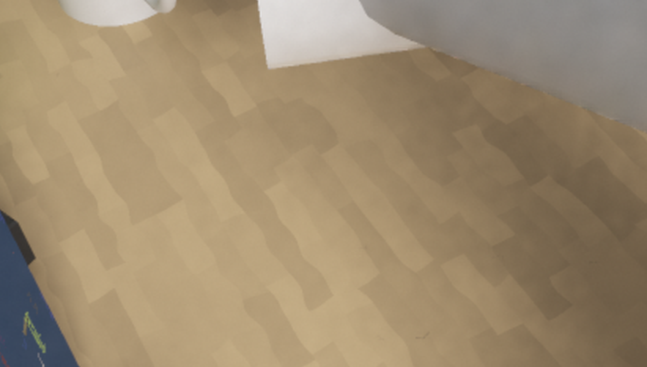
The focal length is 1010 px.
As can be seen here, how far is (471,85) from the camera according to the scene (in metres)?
0.533

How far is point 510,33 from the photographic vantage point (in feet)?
0.962

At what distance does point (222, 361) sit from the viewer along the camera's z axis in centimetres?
44.1

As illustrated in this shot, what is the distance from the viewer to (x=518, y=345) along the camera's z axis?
0.438m

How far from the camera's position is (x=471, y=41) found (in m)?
0.321

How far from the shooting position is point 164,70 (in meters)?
0.554

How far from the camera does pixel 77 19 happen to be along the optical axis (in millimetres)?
584
